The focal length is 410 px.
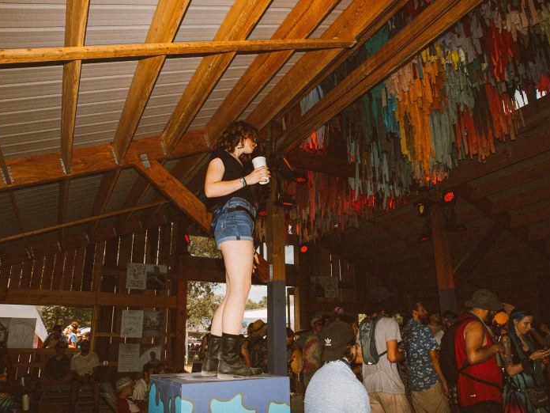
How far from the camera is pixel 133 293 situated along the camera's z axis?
10221mm

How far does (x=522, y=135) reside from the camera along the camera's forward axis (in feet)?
24.1

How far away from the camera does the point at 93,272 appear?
392 inches

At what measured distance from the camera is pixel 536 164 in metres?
8.16

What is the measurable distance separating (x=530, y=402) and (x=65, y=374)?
7986mm

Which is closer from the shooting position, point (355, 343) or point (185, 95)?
point (355, 343)

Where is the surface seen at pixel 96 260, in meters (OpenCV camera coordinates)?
(-4.39, 1.33, 10.08)

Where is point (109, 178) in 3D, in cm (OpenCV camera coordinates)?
(-234, -40, 581)

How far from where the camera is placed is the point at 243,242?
88.2 inches

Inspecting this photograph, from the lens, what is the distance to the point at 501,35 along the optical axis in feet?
12.0

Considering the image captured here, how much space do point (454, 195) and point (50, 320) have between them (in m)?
15.4

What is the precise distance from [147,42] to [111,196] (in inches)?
188

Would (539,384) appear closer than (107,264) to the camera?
Yes

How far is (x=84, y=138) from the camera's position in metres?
4.33

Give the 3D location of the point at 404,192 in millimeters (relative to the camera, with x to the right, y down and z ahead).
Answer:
(2220, -238, 7024)

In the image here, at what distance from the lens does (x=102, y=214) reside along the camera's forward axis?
796 cm

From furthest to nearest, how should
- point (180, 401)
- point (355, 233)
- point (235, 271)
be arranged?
point (355, 233), point (235, 271), point (180, 401)

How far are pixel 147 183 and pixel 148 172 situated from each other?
201cm

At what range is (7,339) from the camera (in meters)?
9.14

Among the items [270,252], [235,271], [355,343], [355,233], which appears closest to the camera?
[235,271]

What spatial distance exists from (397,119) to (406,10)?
40.6 inches

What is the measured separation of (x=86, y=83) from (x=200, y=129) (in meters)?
1.99

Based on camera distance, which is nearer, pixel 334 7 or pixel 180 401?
pixel 180 401
